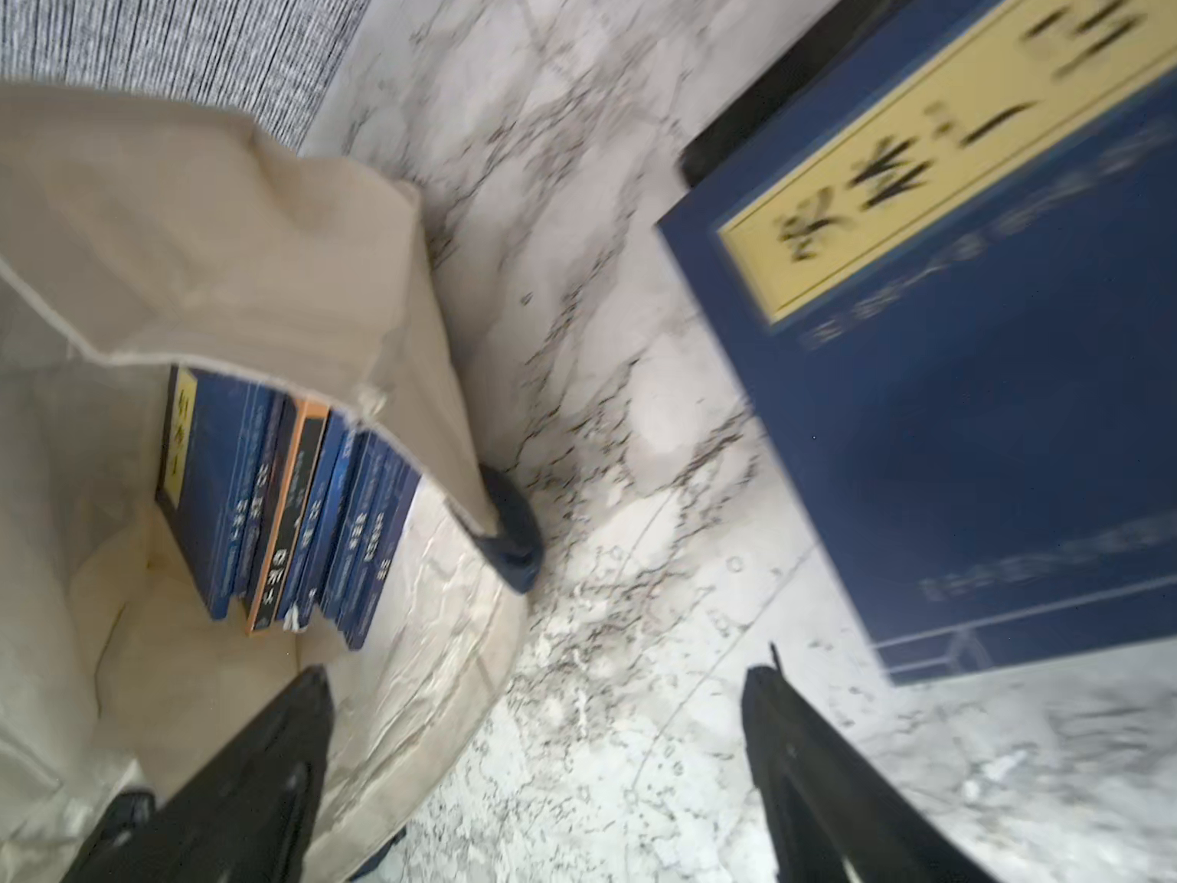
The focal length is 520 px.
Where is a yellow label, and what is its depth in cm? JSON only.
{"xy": [1092, 29], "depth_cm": 8.9}
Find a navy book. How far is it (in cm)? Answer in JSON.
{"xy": [985, 253], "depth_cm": 10.0}
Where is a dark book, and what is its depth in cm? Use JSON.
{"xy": [301, 450], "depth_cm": 27.2}
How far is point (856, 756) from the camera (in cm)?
7.5
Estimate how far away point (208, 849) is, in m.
0.061
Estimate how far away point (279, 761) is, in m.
0.075
